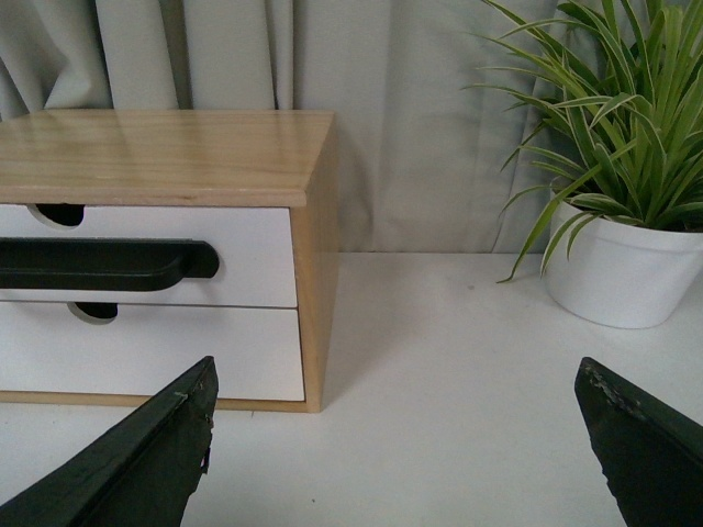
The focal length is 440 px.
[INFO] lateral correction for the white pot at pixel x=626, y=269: right
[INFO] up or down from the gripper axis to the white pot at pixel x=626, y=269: down
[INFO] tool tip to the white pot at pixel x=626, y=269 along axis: 12.4 in
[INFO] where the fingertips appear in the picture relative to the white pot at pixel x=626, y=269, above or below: below
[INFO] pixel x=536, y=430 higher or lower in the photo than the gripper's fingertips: lower
